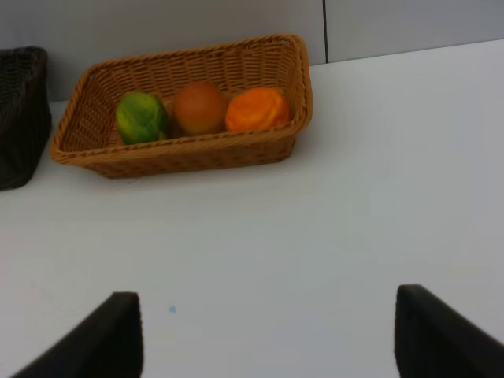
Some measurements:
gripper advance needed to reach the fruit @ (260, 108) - 413mm
